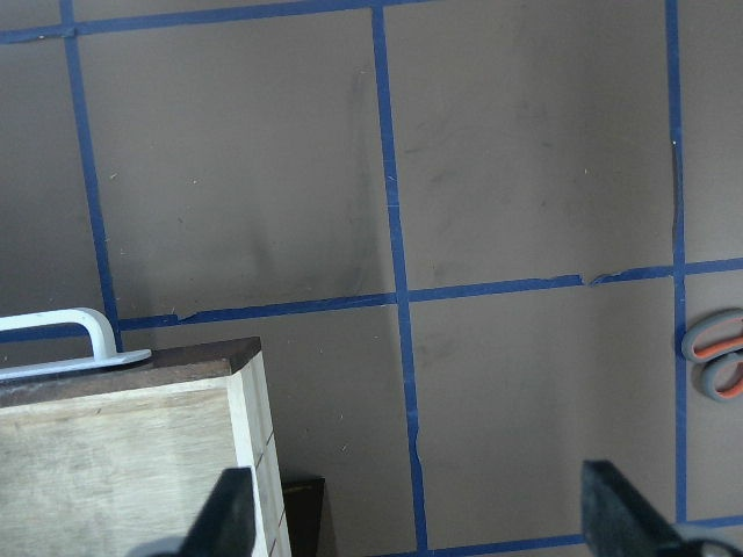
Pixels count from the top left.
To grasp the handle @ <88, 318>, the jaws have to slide left.
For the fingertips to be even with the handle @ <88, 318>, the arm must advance 14 cm.
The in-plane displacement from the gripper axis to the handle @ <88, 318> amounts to 17 cm left and 2 cm up.
